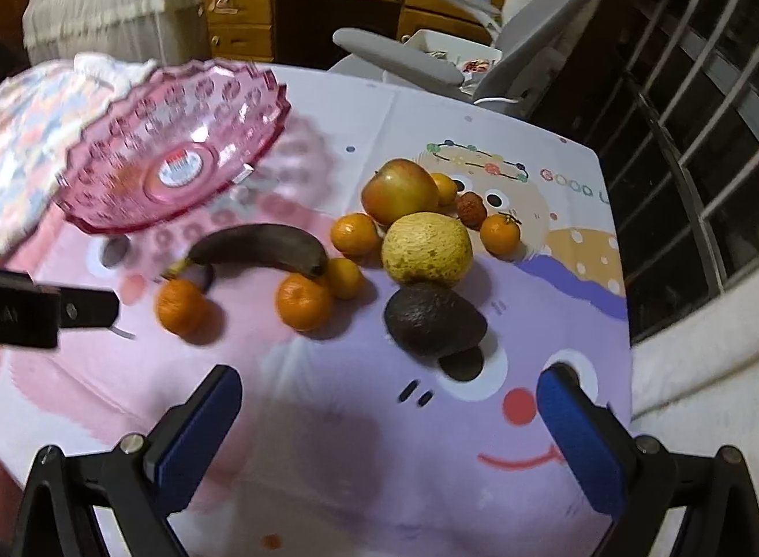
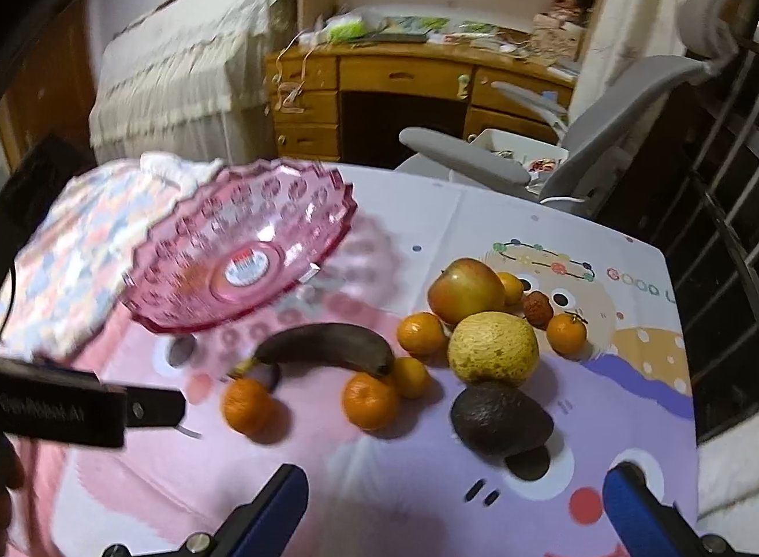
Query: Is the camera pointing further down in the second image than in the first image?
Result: no
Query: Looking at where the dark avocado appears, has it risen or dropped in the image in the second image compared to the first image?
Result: dropped
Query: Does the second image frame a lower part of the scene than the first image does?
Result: no
